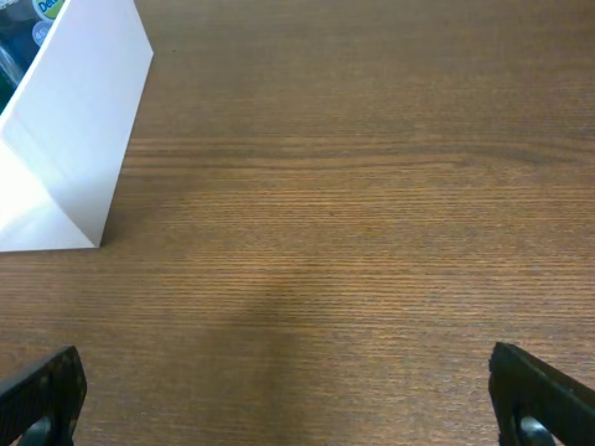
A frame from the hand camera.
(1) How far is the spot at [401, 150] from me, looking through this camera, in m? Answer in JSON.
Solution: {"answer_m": 0.257}
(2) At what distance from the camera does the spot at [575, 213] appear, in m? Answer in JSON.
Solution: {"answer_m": 0.225}
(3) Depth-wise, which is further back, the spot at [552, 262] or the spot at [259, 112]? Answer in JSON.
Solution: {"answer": "spot at [259, 112]"}
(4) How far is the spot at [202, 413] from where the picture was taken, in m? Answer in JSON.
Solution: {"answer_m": 0.178}
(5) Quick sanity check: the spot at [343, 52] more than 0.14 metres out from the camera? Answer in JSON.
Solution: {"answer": true}
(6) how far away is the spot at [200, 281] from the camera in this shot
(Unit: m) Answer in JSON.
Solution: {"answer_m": 0.214}
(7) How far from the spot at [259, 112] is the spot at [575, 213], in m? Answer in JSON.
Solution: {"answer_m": 0.201}
